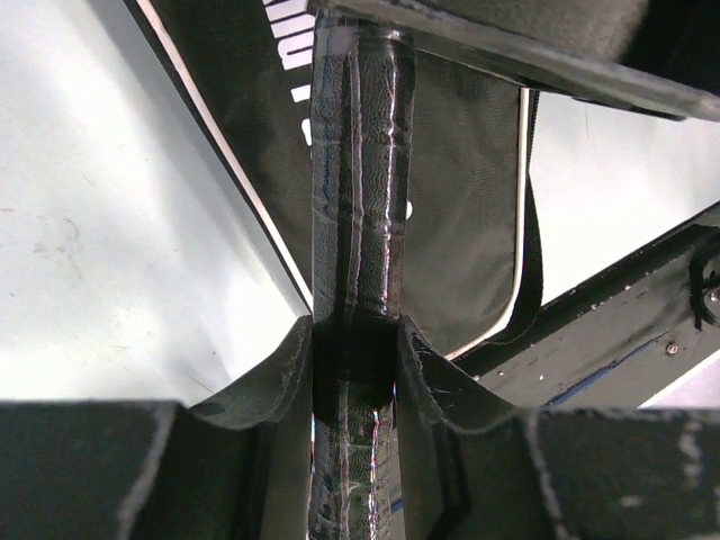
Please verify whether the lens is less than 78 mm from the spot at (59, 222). no
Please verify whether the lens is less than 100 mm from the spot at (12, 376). no
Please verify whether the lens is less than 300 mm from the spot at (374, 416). yes
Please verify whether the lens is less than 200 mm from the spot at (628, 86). yes
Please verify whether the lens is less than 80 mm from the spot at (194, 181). no
